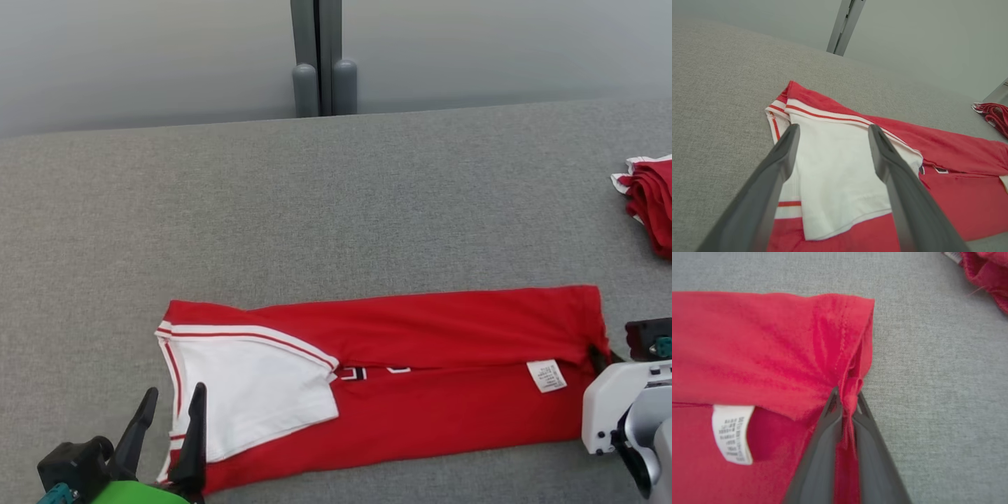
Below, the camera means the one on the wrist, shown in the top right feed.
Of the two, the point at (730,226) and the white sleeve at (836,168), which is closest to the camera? The point at (730,226)
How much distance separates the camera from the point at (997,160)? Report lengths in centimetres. About 31.9 centimetres
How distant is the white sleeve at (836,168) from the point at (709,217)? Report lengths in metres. About 0.124 metres
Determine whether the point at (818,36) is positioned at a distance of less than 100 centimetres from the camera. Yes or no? Yes
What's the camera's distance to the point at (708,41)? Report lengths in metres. About 0.257 metres
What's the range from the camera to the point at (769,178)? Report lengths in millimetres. About 70 millimetres
